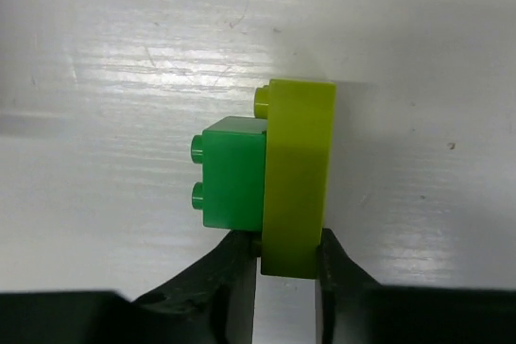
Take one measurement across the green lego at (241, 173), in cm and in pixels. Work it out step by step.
Physical size ≈ 1.9 cm
Edges: (202, 172), (263, 175)
Size in pixels = √((263 - 202)² + (175 - 172)²) = 61 px
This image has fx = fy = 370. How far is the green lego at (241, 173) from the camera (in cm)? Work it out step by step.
Depth = focal length · physical size / size in pixels = 370 · 1.9 / 61 = 11.5 cm
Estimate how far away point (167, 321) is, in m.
0.047
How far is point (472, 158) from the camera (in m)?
0.145
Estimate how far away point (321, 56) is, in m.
0.135
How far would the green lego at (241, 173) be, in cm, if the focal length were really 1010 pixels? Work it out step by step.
Depth = focal length · physical size / size in pixels = 1010 · 1.9 / 61 = 31.5 cm
